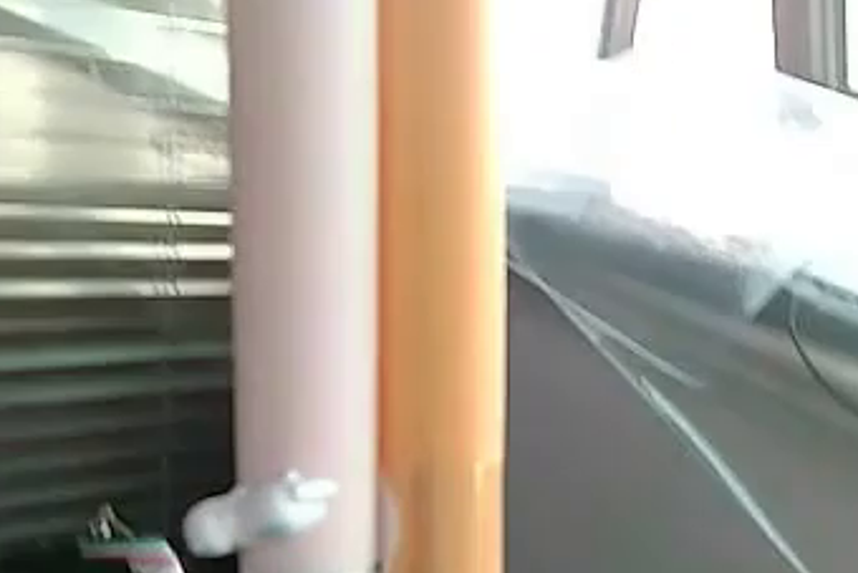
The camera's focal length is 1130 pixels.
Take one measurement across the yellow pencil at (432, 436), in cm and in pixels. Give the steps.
Actual span: about 1.2 cm
Endpoints: (379, 437), (502, 436)
Span in the image = sqrt((502 - 379)^2 + (437 - 436)^2) = 123 px
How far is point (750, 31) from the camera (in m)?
0.969
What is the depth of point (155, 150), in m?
0.698
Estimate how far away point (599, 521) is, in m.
0.707
